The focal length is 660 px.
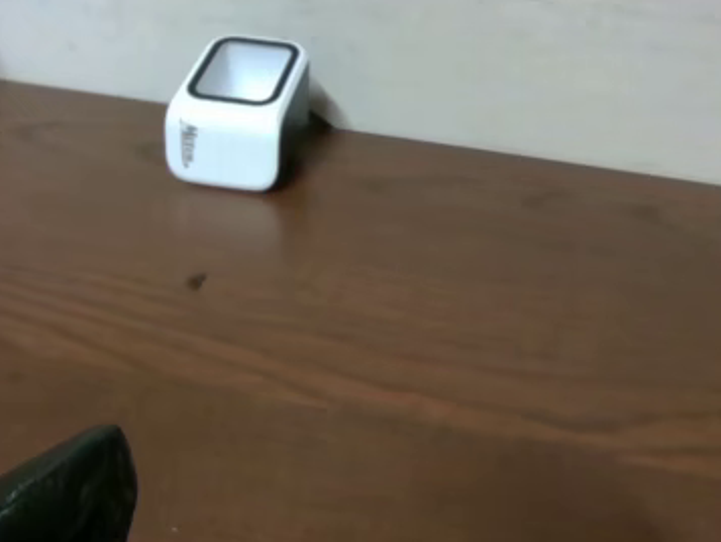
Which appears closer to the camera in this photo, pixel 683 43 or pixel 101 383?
pixel 101 383

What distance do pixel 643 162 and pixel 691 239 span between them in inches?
4.59

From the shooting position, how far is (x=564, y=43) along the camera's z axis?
528 millimetres

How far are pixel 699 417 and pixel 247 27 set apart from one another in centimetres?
49.3

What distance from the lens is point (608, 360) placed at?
0.359 meters

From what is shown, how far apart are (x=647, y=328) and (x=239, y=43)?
0.388 m

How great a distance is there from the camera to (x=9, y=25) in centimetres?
67.2

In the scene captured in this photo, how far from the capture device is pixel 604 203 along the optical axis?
51.7 cm

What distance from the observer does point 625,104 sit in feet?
1.771

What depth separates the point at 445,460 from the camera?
0.995 ft

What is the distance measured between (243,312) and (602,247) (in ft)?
0.835

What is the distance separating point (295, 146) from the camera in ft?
1.950

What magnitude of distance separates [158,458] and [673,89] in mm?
477

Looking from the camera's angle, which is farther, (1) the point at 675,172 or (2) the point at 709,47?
(1) the point at 675,172

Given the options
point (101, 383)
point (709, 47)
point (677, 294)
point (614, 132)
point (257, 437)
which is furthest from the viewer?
point (614, 132)

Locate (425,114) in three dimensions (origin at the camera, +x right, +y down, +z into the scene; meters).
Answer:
(0.061, -0.145, 0.599)

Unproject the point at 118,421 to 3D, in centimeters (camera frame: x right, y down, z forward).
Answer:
(-11.0, 6.9, 32.5)

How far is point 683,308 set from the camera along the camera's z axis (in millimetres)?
402

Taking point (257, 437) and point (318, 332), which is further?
point (318, 332)

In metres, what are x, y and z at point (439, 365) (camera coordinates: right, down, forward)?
(0.044, 0.051, 0.357)

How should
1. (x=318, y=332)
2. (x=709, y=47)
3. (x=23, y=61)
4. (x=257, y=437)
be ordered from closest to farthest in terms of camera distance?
1. (x=257, y=437)
2. (x=318, y=332)
3. (x=709, y=47)
4. (x=23, y=61)

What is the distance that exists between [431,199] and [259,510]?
0.296 m

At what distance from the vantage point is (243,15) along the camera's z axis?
59.7 centimetres
